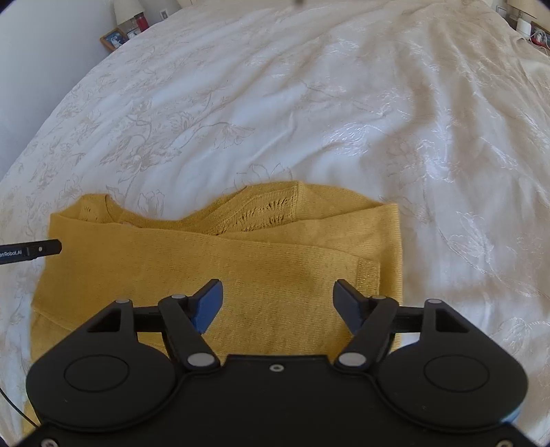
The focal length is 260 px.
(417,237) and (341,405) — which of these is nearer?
(341,405)

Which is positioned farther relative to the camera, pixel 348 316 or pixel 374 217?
pixel 374 217

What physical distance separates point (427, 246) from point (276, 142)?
6.96 inches

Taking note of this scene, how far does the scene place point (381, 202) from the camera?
7.90 inches

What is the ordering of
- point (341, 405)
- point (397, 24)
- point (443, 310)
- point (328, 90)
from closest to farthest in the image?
point (341, 405) < point (443, 310) < point (328, 90) < point (397, 24)

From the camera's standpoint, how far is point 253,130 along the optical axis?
0.270m

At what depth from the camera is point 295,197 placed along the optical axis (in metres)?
0.214

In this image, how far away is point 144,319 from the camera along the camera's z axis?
8.5cm

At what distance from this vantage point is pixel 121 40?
3.639ft

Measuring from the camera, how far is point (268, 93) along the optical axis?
0.300m

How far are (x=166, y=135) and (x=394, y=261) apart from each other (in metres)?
0.309

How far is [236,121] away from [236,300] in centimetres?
20.9

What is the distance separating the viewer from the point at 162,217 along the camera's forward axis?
242mm

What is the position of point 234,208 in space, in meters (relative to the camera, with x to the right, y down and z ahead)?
(-0.039, -0.016, 0.222)

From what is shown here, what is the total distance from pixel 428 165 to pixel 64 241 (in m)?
0.442

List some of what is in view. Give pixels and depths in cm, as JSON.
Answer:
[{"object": "sleeve cuff", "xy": [370, 275], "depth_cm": 17.4}]

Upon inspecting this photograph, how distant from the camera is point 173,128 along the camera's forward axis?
1.025 feet

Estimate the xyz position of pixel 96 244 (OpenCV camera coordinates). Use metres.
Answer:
(-0.204, 0.020, 0.232)
